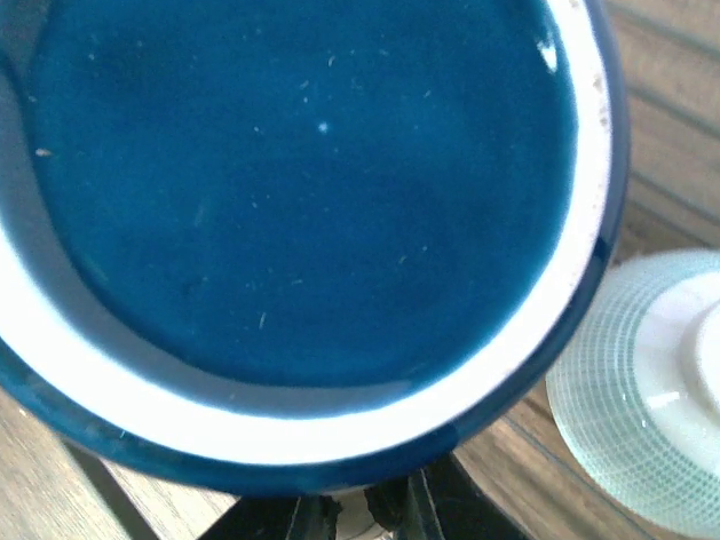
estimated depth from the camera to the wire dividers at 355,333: can't see any wire dividers
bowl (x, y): 656,397
